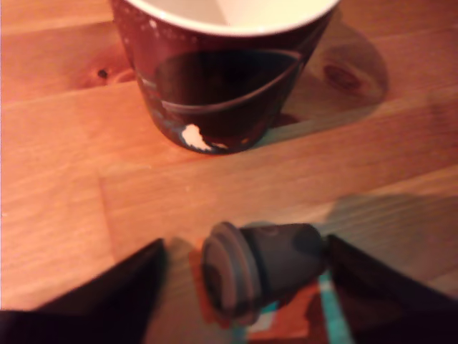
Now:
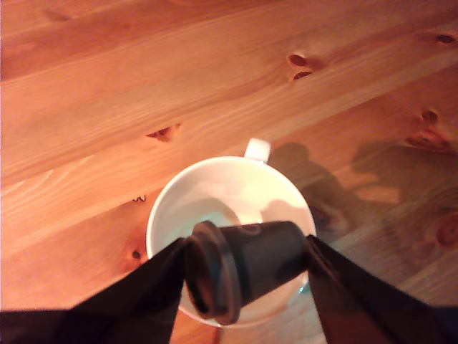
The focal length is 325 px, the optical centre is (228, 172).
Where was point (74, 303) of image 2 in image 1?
[10, 107]
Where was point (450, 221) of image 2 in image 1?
out of view
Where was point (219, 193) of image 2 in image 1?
out of view
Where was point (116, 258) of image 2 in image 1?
[76, 72]
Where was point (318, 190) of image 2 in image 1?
[348, 53]
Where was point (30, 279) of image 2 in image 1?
out of view
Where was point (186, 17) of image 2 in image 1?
out of view
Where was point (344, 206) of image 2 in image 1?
[380, 75]
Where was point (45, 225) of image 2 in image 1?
[2, 26]
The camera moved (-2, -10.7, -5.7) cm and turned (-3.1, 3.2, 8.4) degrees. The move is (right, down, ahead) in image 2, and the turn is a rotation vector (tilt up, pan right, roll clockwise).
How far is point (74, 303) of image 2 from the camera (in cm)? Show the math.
In image 1: (10, 107)
Lens distortion: small
Corrected for the turn = (10, 107) rotated by (3.1, -3.2, -8.4) degrees = (-29, 121)
Disparity in y = 121 − 303 = -182 px
Pixels from centre = 121 − 172 = -51 px
Depth = (focal length × move down − pixels from centre × move ahead) / disparity = (325 × (-10.7) − (-51) × (-5.7)) / (-182) = (-3477.5 − 290.7) / (-182) = -3768.2 / (-182) = 20.7 cm
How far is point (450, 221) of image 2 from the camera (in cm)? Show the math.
In image 1: out of view, so can't triangulate
Estimated depth ≈ 25.6 cm
